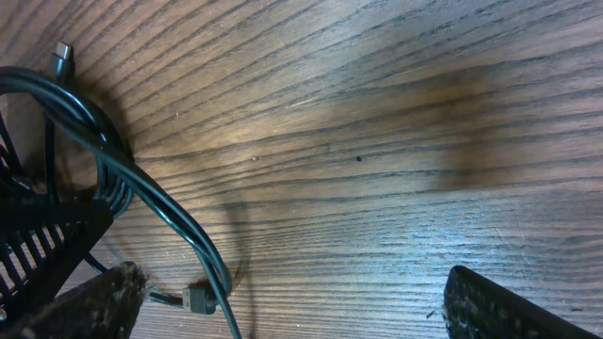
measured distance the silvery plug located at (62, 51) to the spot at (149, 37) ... 2.4 inches
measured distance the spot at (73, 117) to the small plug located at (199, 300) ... 4.8 inches
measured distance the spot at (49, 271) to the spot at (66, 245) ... 0.5 inches
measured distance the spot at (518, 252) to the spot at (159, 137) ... 6.8 inches
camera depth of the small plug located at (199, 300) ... 7.2 inches
